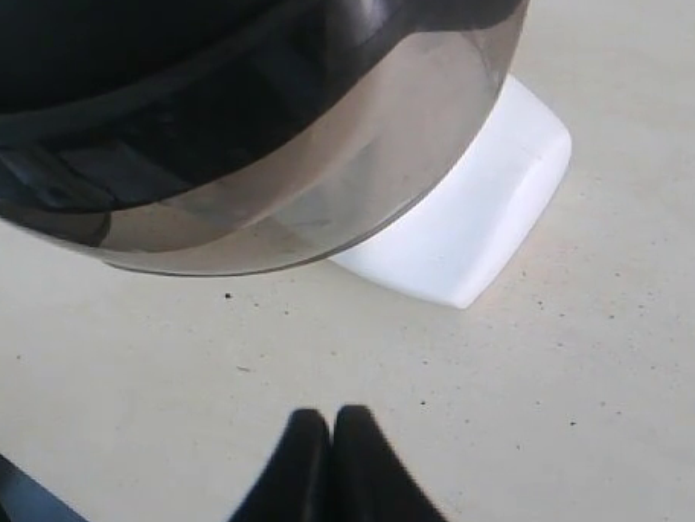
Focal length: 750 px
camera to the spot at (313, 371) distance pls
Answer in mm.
458
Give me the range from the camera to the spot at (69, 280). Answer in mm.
545
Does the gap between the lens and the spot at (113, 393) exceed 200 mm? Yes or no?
Yes.
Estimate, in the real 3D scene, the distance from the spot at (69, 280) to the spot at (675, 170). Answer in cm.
41
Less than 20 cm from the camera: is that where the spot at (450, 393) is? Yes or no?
No.
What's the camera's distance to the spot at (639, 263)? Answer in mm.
421
